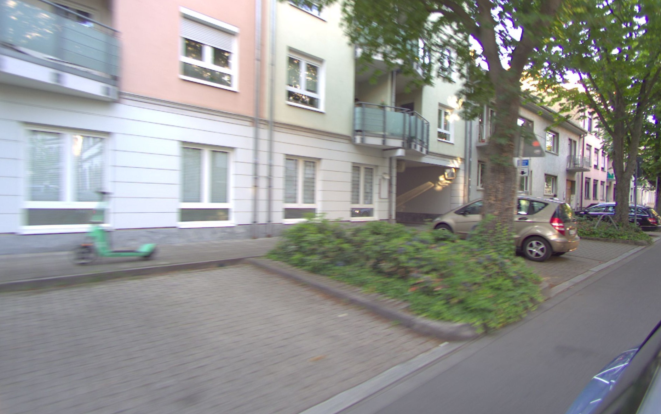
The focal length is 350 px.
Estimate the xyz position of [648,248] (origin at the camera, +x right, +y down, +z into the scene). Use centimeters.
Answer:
(1066, 134, 1202)

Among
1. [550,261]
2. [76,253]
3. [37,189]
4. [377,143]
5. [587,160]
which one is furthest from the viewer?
[587,160]

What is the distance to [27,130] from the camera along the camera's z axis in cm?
648

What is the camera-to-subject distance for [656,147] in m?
23.8

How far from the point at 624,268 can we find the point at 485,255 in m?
5.05

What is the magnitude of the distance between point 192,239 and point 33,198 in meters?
3.12

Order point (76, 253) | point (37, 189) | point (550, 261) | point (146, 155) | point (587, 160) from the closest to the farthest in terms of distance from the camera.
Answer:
point (76, 253)
point (37, 189)
point (146, 155)
point (550, 261)
point (587, 160)

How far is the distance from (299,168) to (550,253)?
7.04 meters

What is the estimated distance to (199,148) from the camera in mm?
8762

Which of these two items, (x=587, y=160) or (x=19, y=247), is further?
(x=587, y=160)

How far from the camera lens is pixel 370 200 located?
43.1 ft

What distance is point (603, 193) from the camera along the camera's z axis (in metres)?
36.7

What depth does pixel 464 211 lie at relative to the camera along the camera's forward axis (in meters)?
10.3

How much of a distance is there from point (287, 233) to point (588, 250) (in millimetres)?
9393

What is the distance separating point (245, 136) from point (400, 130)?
18.8 ft

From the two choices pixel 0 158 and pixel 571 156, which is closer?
pixel 0 158

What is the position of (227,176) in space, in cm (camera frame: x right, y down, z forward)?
(-275, -77, 931)

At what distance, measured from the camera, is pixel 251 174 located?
952 centimetres

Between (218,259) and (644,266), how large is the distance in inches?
384

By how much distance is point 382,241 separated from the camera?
19.1 feet

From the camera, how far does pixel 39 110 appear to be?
6.46 m

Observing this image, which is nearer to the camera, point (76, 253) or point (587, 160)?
point (76, 253)

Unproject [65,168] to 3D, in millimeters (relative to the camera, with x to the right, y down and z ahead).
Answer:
(-5288, -728, 6901)
